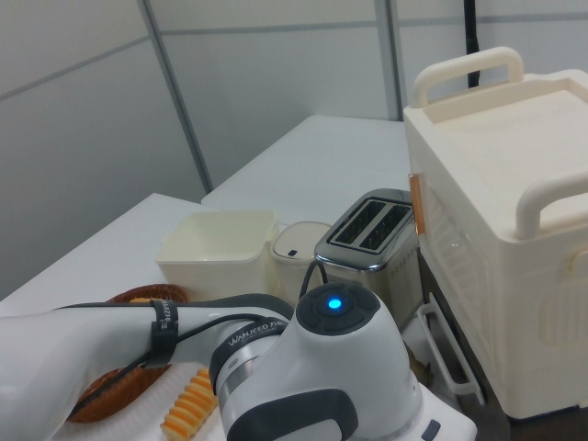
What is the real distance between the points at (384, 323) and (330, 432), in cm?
10.1
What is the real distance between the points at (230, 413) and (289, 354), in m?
0.07
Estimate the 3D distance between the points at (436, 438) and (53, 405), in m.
0.33
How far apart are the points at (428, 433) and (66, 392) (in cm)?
31.2
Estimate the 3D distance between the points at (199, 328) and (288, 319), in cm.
8.9
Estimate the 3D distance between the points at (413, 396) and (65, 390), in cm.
29.7
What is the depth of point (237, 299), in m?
0.57
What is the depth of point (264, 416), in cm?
45.3
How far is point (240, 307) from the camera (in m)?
0.56
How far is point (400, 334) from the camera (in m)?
0.49
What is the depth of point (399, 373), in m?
0.48
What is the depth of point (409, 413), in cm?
50.5
